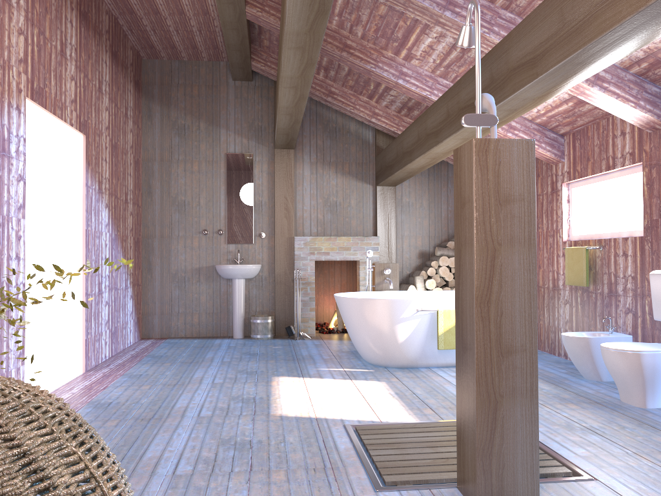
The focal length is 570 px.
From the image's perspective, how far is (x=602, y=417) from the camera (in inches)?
141

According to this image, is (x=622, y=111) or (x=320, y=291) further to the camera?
(x=320, y=291)

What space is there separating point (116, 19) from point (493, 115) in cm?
516

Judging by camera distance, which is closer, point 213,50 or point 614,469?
point 614,469

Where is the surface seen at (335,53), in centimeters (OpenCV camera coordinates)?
(5, -188, 552)

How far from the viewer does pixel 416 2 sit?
4027mm

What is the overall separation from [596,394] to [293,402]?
87.3 inches

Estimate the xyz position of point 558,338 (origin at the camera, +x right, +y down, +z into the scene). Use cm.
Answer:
(232, 92, 583)

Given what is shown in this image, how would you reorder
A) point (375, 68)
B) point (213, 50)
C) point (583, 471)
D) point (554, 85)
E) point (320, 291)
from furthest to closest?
1. point (320, 291)
2. point (213, 50)
3. point (375, 68)
4. point (554, 85)
5. point (583, 471)

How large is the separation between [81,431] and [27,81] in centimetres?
353

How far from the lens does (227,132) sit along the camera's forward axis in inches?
298

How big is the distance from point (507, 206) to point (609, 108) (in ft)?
8.56

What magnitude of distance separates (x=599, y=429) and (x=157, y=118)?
6.28 m

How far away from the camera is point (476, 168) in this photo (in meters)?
2.27

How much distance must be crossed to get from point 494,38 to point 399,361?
279cm

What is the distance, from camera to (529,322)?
2.28m

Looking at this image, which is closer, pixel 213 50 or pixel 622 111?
pixel 622 111

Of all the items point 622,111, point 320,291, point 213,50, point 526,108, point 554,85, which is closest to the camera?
point 554,85

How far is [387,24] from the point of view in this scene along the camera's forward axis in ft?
16.4

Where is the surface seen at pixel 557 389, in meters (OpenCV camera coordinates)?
(1.73, 1.08, 4.36)

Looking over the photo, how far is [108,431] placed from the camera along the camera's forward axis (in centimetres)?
336

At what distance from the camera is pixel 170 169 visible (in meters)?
7.48

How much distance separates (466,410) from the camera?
2366 millimetres
